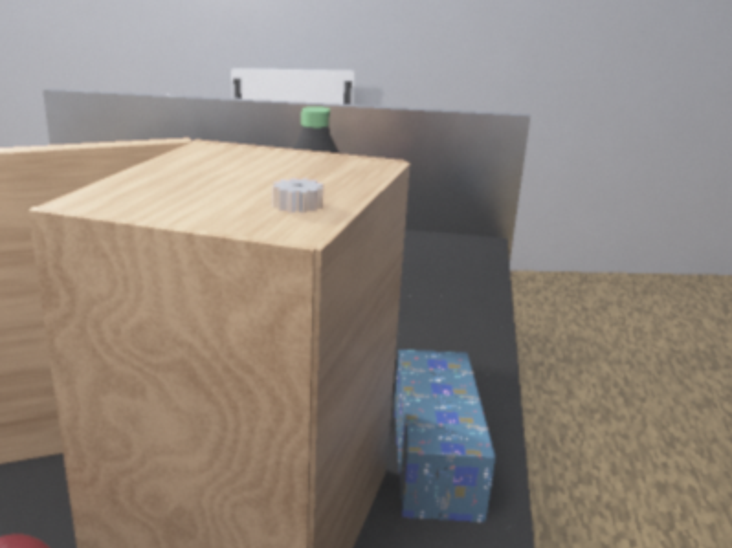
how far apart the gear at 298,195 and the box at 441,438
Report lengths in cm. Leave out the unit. 29.3
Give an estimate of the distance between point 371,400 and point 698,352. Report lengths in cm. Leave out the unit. 231.4
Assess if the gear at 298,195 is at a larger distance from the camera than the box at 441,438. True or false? false
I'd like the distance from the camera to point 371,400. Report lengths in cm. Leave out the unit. 61.4
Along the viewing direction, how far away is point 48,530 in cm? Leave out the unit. 62.3
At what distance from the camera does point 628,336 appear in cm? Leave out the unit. 272.3
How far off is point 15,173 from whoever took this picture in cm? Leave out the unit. 61.3
